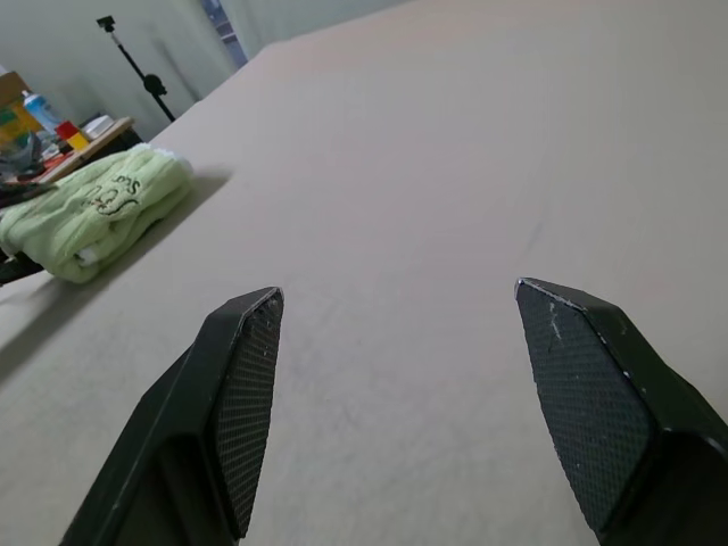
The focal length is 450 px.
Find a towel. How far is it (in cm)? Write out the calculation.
Location: (97, 211)
Opposite edges: (28, 256), (189, 166)
Size in the image = sqrt((189 - 28)^2 + (256 - 166)^2) = 184 px
Physical size: about 15.5 cm
Depth = focal length * physical size / size in the image = 450 * 15.5 / 184 = 37.9 cm
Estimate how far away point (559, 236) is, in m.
0.20
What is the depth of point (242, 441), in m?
0.07
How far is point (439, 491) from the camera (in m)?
0.14
